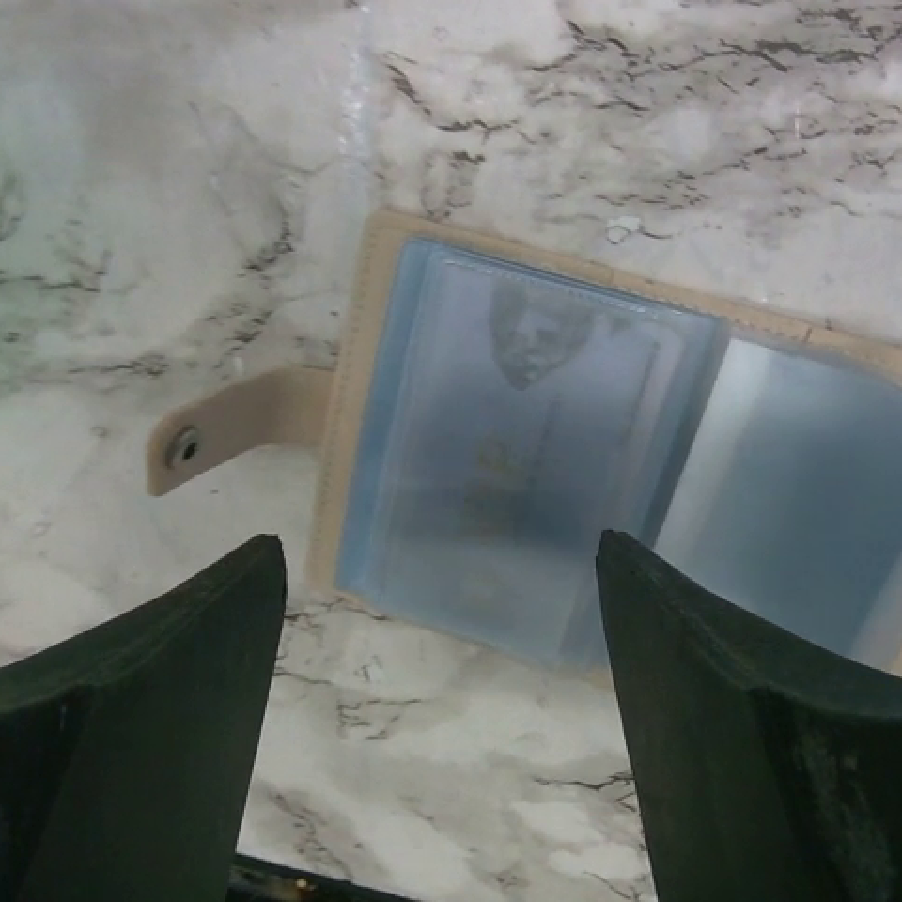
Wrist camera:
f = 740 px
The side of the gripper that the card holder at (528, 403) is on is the right.
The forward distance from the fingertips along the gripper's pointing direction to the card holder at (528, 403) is 3.7cm.
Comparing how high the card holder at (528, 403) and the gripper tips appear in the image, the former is higher.
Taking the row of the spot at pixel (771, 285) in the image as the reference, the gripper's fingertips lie below it.
